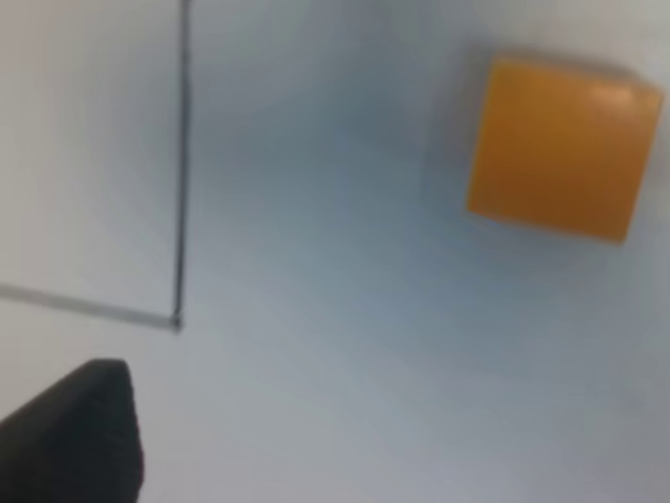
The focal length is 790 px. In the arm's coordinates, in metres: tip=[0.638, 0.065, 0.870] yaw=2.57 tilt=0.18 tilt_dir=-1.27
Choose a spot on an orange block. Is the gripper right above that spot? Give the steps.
Orange block: pixel (567, 133)
Spot straight below the gripper: (482, 215)
Offset right in the image ≈ 0.021 m
Offset up in the image ≈ 0.023 m
Image right, in the arm's axes = (cos(yaw), sin(yaw)) = (cos(2.57), sin(2.57)) = (-0.841, 0.541)
Image up, in the arm's axes = (-sin(yaw), cos(yaw)) = (-0.541, -0.841)
Move = offset right × image right + offset up × image up = 0.021 × (-0.841, 0.541) + 0.023 × (-0.541, -0.841) = (-0.030, -0.008) m
Target = tip + move = (0.638, 0.065) + (-0.030, -0.008) = (0.608, 0.057) m
Distance to move = √((-0.030)² + (-0.008)²) = 0.031 m
Lined up (within 0.02 m)? 0.031 ≥ 0.02, so no
